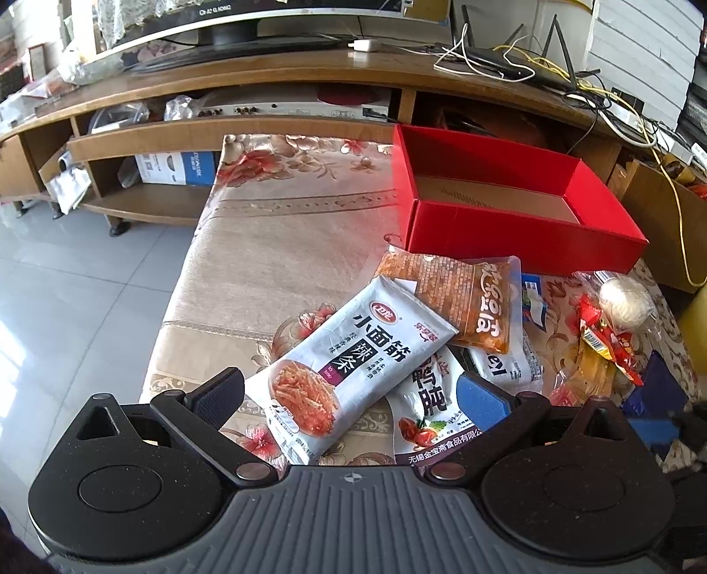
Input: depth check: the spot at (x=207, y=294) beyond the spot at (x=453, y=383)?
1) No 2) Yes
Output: 2)
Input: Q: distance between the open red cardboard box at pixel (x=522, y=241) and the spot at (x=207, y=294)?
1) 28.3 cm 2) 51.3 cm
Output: 1)
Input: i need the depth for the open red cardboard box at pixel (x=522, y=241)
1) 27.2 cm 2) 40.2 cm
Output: 1)
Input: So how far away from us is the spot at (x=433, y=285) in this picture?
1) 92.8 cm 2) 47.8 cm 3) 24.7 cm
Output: 3)
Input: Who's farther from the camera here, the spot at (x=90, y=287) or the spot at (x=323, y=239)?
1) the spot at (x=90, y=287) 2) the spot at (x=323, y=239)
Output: 1)
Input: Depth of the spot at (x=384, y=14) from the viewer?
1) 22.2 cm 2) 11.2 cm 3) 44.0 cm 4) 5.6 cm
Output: 3)
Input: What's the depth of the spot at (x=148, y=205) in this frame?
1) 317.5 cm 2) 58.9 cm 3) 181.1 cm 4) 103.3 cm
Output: 2)
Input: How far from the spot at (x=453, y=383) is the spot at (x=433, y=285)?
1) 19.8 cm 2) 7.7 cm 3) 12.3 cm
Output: 2)
